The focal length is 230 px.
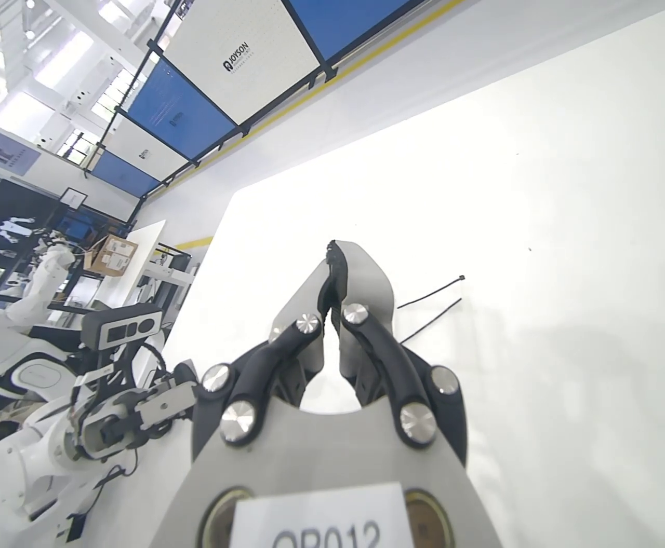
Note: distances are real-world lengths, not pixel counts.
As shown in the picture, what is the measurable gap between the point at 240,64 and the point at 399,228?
2.66m

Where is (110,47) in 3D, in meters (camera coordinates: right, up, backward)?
(-3.254, 2.862, -3.115)

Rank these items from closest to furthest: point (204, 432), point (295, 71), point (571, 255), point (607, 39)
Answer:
point (204, 432) → point (571, 255) → point (607, 39) → point (295, 71)

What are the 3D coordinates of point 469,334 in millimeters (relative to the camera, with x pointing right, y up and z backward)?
(134, -87, -257)

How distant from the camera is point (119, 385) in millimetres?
264

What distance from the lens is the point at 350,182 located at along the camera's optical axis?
48.7 centimetres

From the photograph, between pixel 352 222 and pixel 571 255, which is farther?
pixel 352 222

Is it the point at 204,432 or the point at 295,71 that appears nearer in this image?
the point at 204,432

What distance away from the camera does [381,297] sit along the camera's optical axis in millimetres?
98

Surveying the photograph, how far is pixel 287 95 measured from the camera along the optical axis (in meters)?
2.38

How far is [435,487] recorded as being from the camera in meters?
0.05

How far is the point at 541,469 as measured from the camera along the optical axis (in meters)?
0.19

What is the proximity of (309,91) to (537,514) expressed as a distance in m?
2.88

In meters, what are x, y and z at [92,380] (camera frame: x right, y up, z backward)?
(-0.275, -0.133, -0.247)

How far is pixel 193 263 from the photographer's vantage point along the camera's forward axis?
2.24m

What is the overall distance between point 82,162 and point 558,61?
5.50 meters

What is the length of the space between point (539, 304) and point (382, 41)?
8.286 feet

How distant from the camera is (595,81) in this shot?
28.7 centimetres

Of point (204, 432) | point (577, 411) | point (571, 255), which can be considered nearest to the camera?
point (204, 432)

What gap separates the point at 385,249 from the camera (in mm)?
372

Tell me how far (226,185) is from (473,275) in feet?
9.33

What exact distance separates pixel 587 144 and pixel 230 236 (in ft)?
2.45

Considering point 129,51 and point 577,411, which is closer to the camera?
point 577,411
